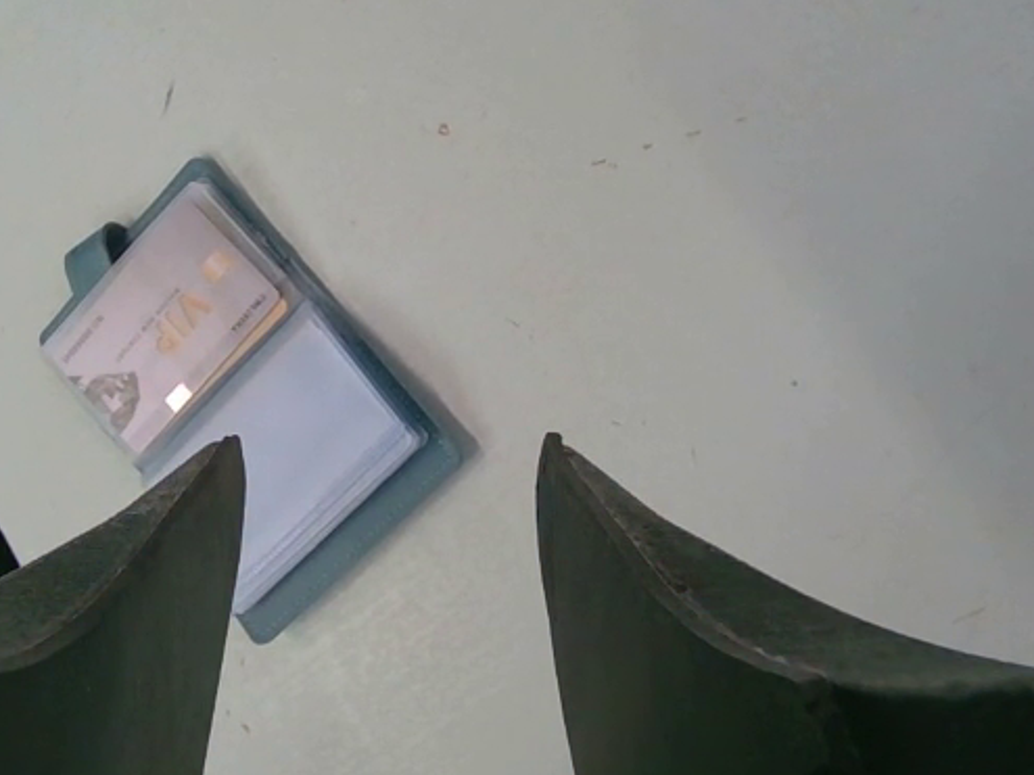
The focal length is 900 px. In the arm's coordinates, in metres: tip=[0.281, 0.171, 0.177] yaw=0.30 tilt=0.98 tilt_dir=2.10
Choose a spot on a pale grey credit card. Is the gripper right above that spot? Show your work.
Pale grey credit card: pixel (182, 308)
Spot straight below the gripper: (543, 433)
Error right in the picture ≈ -0.133 m
Error up in the picture ≈ 0.046 m
Picture right, in the arm's axes = (cos(yaw), sin(yaw)) = (cos(0.30), sin(0.30)) = (0.955, 0.296)
Picture up, in the arm's axes = (-sin(yaw), cos(yaw)) = (-0.296, 0.955)
Move = error right × picture right + error up × picture up = -0.133 × (0.955, 0.296) + 0.046 × (-0.296, 0.955) = (-0.141, 0.005) m
Goal = tip + move = (0.281, 0.171) + (-0.141, 0.005) = (0.140, 0.176) m
Length of the move = √((-0.141)² + 0.005²) = 0.141 m
Lined up (within 0.02 m)? 0.141 ≥ 0.02, so no
